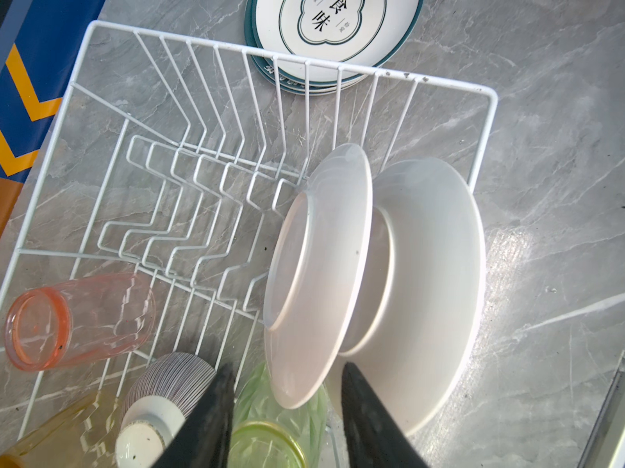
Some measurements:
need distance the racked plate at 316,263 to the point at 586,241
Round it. roughly 28 centimeters
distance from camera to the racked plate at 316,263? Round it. roughly 15 centimeters
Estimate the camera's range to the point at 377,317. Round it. roughly 15 centimeters
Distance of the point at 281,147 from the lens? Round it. roughly 30 centimeters
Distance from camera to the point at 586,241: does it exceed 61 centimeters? no
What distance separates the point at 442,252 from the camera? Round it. roughly 13 centimeters
